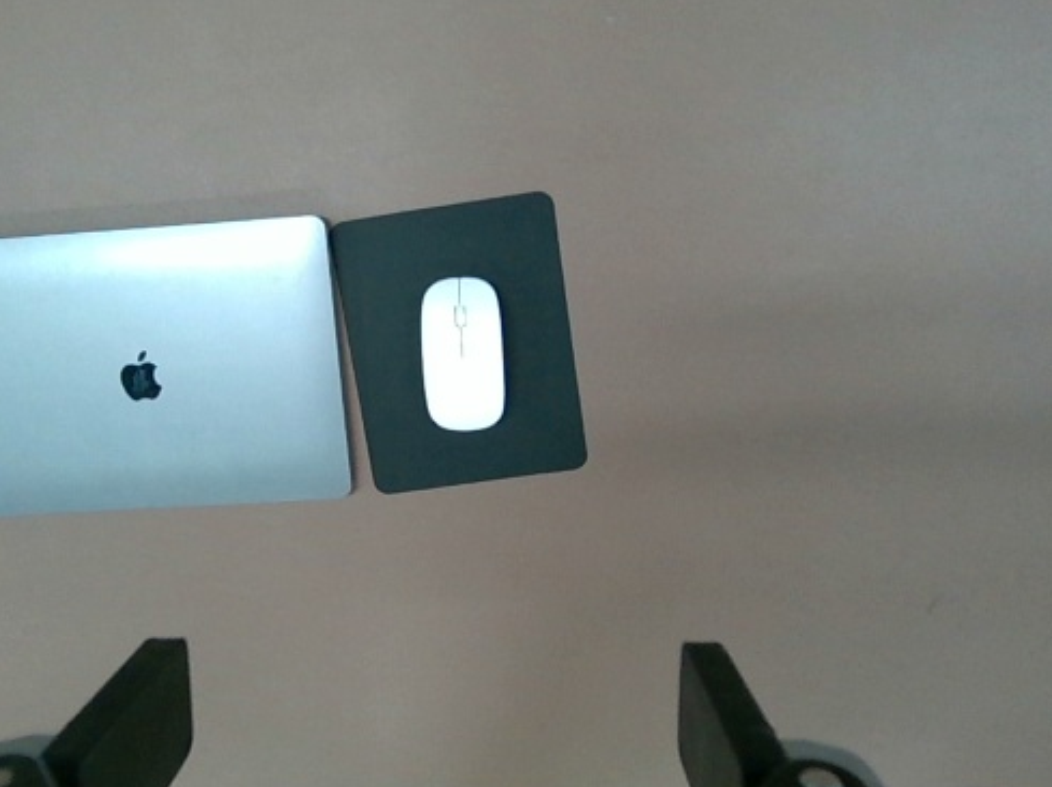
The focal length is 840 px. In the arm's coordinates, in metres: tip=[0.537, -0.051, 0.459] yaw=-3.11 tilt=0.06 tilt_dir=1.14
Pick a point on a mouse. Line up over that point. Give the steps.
Mouse: at (461, 353)
Where the gripper would land: (488, 371)
Offset right in the image: about -0.020 m
Offset up in the image: about 0.014 m
Image right, in the arm's axes = (cos(yaw), sin(yaw)) = (cos(-3.11), sin(-3.11)) = (-1.000, -0.032)
Image up, in the arm's axes = (-sin(yaw), cos(yaw)) = (0.032, -1.000)
Move = offset right * image right + offset up * image up = -0.020 * (-1.000, -0.032) + 0.014 * (0.032, -1.000) = (0.020, -0.013) m
New position = tip + move = (0.537, -0.051) + (0.020, -0.013) = (0.557, -0.064) m
Length of the move = sqrt(0.020^2 + (-0.013)^2) = 0.024 m
Lined up before moving (within 0.02 m)? 0.024 >= 0.02, so no
